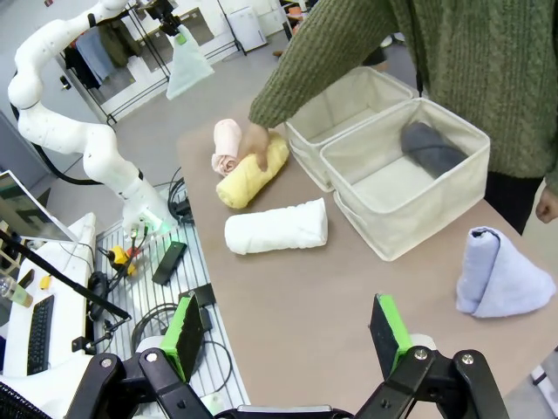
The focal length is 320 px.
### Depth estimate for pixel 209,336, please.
Pixel 209,336 lies at roughly 75.8cm from the camera.

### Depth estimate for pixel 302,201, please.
Pixel 302,201 lies at roughly 73.9cm from the camera.

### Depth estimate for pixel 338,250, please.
Pixel 338,250 lies at roughly 62.6cm from the camera.

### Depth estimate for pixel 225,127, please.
Pixel 225,127 lies at roughly 90.8cm from the camera.

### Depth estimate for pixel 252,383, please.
Pixel 252,383 lies at roughly 51.2cm from the camera.

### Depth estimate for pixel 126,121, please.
Pixel 126,121 lies at roughly 379.3cm from the camera.

